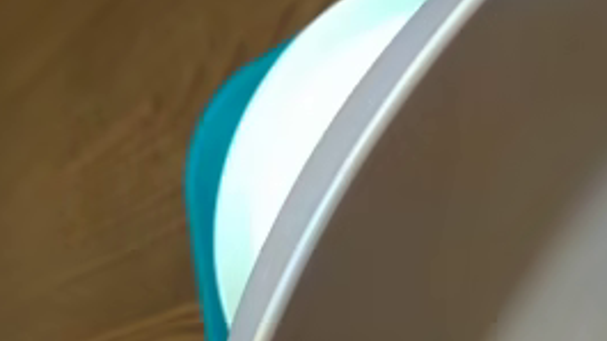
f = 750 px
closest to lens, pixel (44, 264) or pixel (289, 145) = pixel (289, 145)
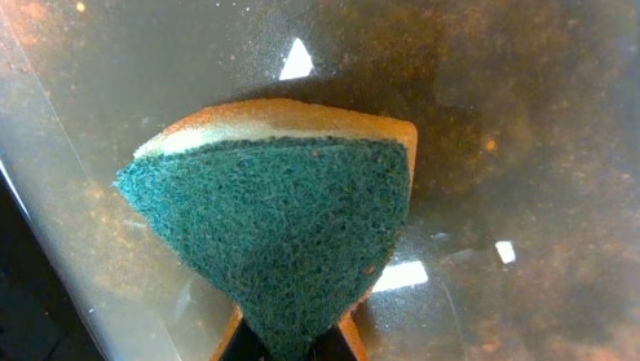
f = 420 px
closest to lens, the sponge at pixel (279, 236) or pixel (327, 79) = sponge at pixel (279, 236)
